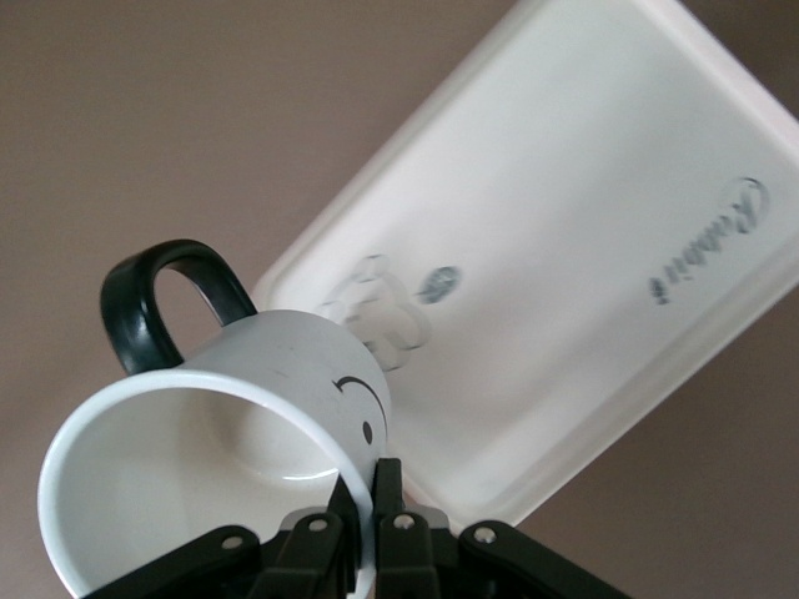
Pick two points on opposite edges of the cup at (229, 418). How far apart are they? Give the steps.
Real span ≈ 9.5 cm
Endpoints: (69, 418), (387, 418)
Apparent span = 387 - 69 = 318 px
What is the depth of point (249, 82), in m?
0.302
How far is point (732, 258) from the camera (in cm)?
27.9
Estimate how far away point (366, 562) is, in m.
0.133
